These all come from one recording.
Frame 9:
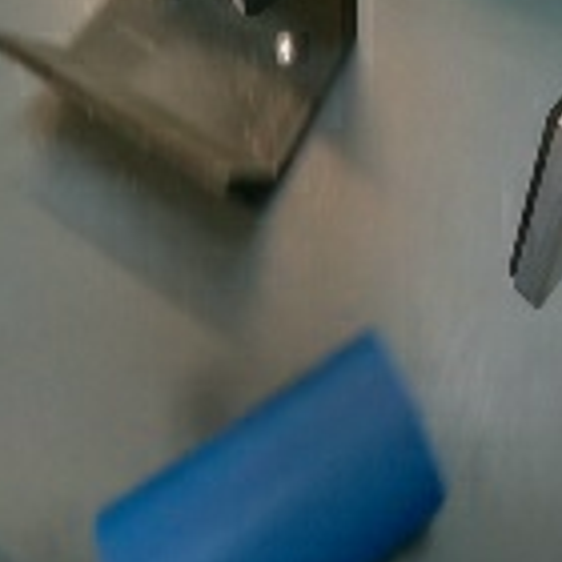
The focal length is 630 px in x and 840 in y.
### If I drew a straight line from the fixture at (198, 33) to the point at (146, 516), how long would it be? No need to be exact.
Around 18 cm

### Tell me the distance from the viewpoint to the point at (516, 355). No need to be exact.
Around 24 cm

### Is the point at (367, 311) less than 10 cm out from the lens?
Nope

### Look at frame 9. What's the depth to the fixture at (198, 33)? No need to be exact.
Around 31 cm

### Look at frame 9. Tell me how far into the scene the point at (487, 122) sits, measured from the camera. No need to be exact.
Around 28 cm

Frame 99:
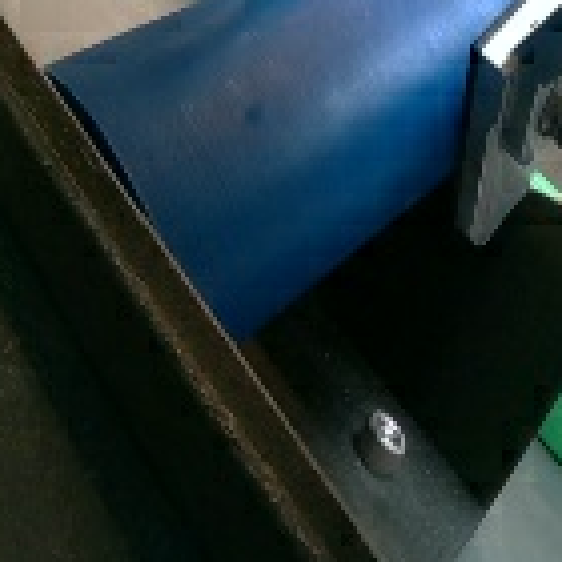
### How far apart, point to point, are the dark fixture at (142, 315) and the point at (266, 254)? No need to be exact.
Around 3 cm

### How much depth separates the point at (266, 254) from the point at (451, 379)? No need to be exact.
Around 5 cm

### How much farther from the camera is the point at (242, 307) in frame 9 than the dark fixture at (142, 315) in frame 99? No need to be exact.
18 cm

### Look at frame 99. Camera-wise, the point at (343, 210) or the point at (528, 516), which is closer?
The point at (343, 210)

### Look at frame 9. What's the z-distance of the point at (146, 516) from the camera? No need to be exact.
Around 20 cm

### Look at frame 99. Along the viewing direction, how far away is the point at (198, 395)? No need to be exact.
Around 7 cm

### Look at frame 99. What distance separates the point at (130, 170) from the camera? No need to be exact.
Around 9 cm

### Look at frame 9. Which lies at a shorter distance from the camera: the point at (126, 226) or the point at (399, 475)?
The point at (399, 475)

